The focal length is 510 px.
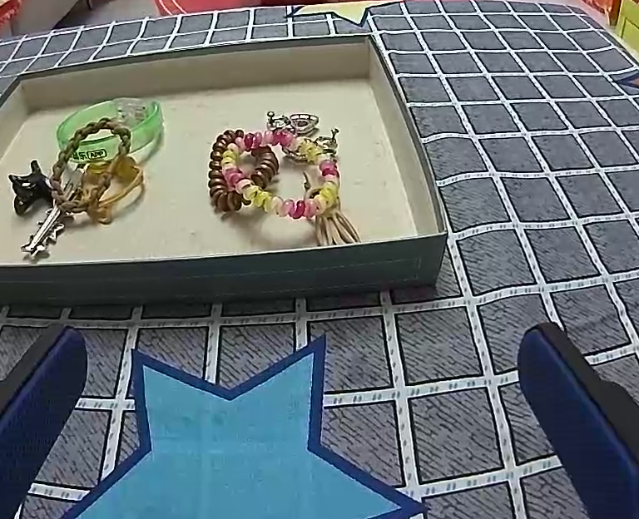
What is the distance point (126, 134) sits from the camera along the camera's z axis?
0.935 feet

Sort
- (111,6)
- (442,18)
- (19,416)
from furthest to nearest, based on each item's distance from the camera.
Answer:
(111,6)
(442,18)
(19,416)

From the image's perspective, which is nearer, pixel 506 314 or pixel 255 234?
pixel 506 314

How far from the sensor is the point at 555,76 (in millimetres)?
377

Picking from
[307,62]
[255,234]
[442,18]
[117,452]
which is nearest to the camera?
[117,452]

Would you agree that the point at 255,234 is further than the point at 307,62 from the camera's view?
No

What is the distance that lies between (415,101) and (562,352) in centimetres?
30.2

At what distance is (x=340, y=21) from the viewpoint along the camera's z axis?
1.516 ft

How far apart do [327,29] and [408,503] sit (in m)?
0.411

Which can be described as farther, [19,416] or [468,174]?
[468,174]

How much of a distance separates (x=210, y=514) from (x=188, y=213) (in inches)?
6.48

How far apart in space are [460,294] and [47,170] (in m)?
0.275

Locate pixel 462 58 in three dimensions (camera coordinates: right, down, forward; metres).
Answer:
(0.123, -0.167, 0.400)

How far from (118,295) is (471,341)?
0.536ft

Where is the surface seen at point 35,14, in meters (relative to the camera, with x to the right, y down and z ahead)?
(-0.968, -0.799, 1.393)

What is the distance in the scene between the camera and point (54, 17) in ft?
5.141

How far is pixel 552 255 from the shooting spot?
25.1 cm

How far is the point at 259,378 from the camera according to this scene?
8.43 inches

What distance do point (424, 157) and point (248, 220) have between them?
3.89 inches

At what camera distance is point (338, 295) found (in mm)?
242

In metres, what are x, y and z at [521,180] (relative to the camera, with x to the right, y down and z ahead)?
(0.123, -0.045, 0.292)

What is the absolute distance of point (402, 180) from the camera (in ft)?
0.965

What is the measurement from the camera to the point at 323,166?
280 mm
